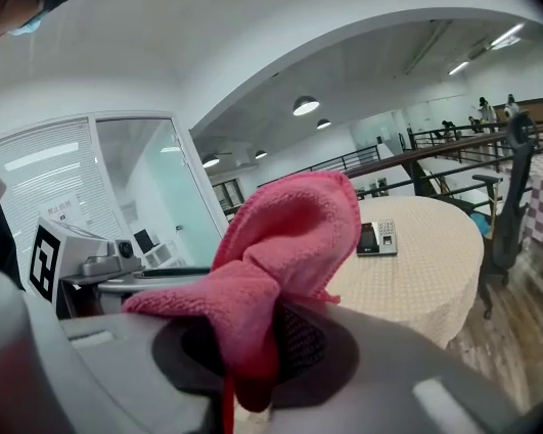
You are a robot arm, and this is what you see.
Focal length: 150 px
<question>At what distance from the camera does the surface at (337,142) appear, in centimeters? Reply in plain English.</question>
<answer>In this image, the depth of the surface at (337,142) is roughly 622.5 centimeters.</answer>
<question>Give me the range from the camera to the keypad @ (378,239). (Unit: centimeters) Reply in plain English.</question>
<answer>The z-distance from the camera to the keypad @ (378,239) is 54.6 centimeters.</answer>
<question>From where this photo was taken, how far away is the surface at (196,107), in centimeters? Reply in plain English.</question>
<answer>The estimated depth of the surface at (196,107) from the camera is 163.0 centimeters.</answer>
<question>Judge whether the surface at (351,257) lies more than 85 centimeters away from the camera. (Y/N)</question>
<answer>N</answer>
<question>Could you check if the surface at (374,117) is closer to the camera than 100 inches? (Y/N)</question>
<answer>N</answer>
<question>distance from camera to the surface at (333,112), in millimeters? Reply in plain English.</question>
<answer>In this image, the depth of the surface at (333,112) is roughly 5480 millimeters.</answer>
